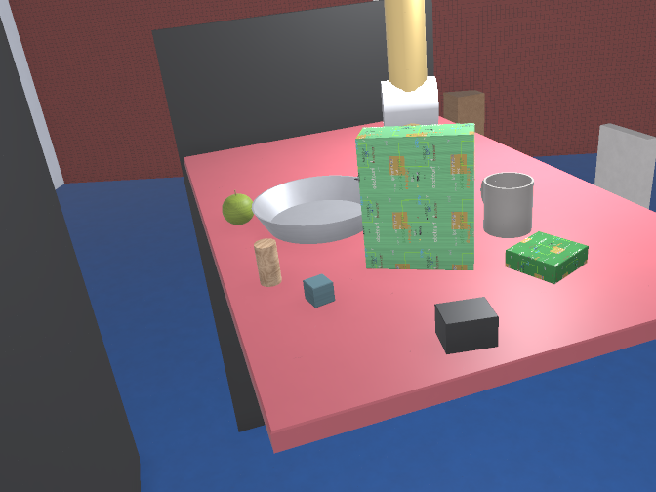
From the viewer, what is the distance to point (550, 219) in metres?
1.02

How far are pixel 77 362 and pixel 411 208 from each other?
0.89 metres

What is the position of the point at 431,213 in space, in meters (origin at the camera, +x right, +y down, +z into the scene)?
(0.148, -0.047, 0.861)

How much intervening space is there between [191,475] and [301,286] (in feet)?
3.90

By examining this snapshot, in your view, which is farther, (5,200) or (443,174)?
(5,200)

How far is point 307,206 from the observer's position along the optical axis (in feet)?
3.85

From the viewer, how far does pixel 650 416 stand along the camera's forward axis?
185.5cm

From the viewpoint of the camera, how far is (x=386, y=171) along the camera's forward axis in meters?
0.85

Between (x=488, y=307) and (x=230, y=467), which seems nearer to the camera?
(x=488, y=307)

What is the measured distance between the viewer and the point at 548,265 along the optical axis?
0.83 m

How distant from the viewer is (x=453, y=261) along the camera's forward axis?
0.89 metres

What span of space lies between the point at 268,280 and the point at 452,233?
0.907 feet

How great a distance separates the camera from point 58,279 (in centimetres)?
134.3

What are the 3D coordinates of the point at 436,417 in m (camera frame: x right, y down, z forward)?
(0.350, 0.549, 1.948)

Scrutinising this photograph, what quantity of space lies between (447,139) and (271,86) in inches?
34.23

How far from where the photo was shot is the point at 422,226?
874mm

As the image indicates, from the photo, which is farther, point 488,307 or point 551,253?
point 551,253
